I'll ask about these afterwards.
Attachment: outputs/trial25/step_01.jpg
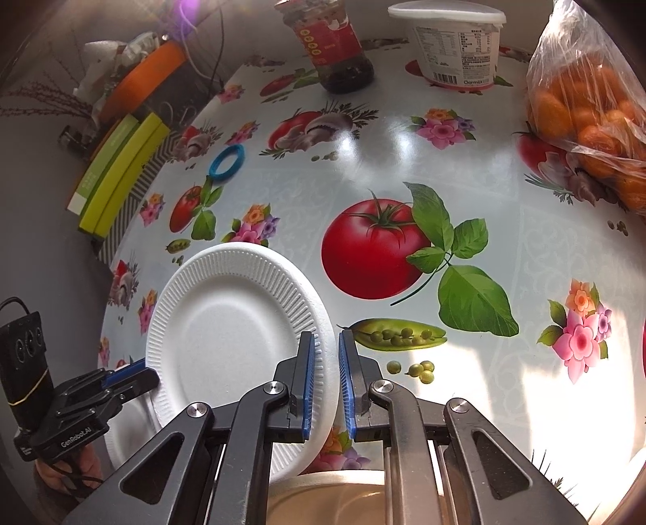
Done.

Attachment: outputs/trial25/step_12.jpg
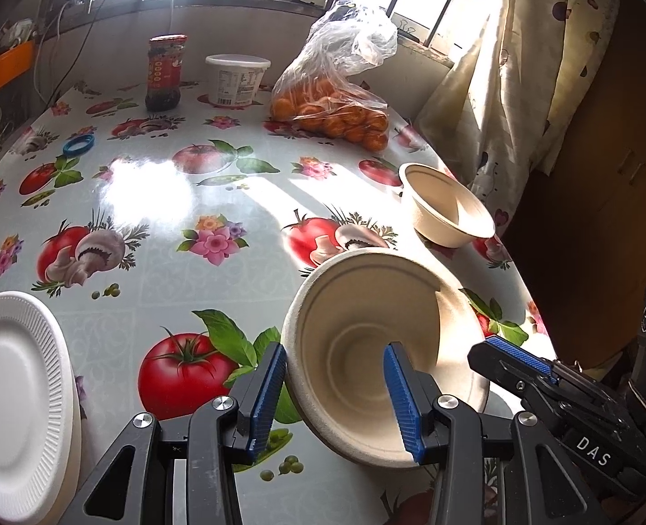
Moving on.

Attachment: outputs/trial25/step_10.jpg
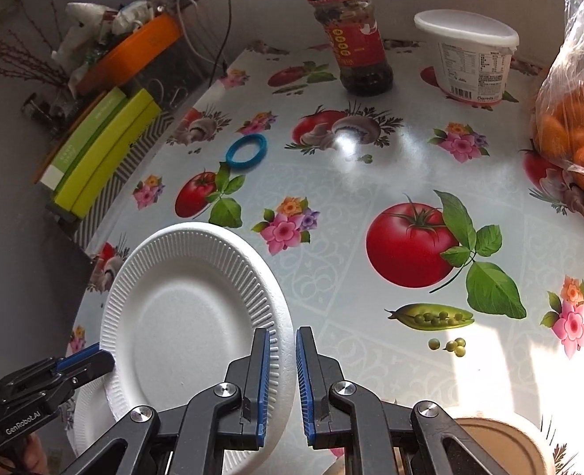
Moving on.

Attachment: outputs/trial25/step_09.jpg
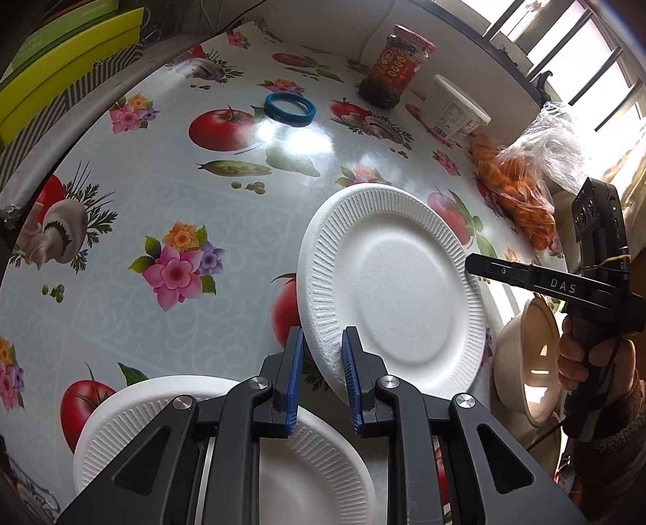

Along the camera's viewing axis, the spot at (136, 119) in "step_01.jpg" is 34.8 centimetres out.
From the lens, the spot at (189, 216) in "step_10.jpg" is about 29.5 centimetres away.
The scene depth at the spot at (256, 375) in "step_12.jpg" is 9.2 centimetres.
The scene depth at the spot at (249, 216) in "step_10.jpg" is 25.5 centimetres.
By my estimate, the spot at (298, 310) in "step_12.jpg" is 13.4 centimetres from the camera.
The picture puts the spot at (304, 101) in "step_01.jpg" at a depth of 25.2 centimetres.
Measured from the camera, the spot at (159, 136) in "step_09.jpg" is 16.3 centimetres away.
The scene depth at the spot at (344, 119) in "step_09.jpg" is 26.0 centimetres.
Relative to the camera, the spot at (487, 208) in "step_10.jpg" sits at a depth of 16.9 centimetres.
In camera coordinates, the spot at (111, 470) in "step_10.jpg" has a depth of 3.8 centimetres.
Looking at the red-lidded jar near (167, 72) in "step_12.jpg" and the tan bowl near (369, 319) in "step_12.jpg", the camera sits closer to the tan bowl.
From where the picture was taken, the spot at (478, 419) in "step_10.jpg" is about 7.7 centimetres away.
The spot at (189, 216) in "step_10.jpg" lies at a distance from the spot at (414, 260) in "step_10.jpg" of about 23.9 centimetres.
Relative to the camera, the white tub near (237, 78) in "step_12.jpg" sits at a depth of 37.4 centimetres.
